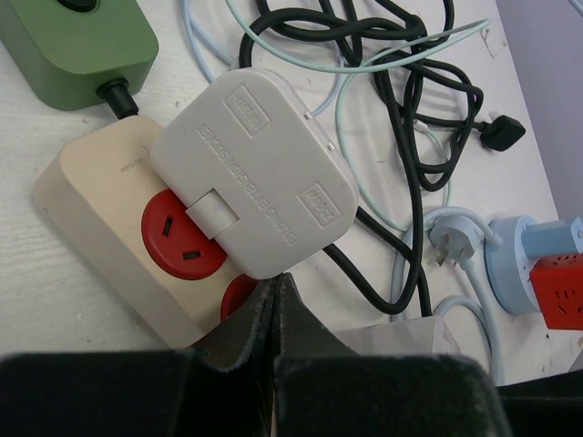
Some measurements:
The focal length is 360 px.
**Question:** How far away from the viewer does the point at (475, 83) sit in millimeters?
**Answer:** 422 millimeters

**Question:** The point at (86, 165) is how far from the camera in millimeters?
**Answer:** 117 millimeters

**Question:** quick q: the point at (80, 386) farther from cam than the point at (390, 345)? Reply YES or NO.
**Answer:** NO

